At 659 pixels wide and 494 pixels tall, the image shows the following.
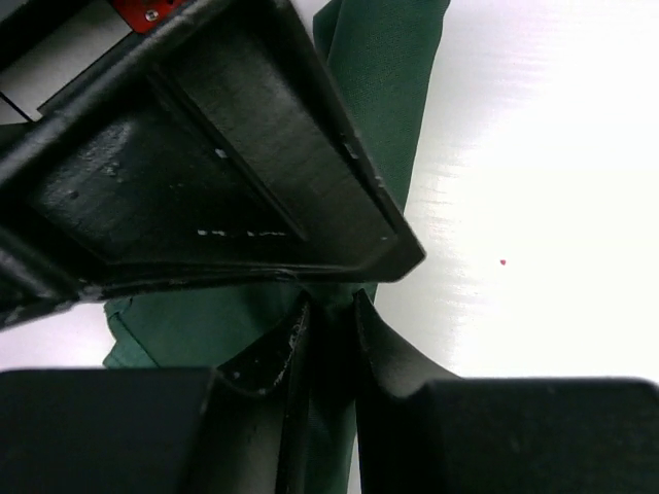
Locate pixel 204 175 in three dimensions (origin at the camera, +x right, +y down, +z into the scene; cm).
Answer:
(-2.5, -1.4, 7.8)

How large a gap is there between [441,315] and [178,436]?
13.4 centimetres

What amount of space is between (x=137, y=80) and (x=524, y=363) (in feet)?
0.49

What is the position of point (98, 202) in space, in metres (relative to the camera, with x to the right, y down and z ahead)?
(-0.043, -0.009, 0.073)

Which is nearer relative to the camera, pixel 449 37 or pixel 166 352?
pixel 449 37

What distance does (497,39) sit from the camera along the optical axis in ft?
0.49

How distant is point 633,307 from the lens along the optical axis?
0.460 ft

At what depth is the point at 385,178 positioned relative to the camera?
147mm

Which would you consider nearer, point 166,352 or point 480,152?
point 480,152

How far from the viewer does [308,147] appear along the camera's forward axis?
0.272 ft

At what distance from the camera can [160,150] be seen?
0.241 feet

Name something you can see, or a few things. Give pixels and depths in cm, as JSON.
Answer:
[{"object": "napkin", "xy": [371, 72], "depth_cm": 13.9}]

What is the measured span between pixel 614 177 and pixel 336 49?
0.11m

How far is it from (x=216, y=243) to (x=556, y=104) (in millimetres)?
132

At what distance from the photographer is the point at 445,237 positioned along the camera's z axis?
15.4 centimetres

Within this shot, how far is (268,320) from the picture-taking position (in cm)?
16.3

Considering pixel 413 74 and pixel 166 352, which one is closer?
pixel 413 74

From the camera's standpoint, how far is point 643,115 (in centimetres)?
14.0
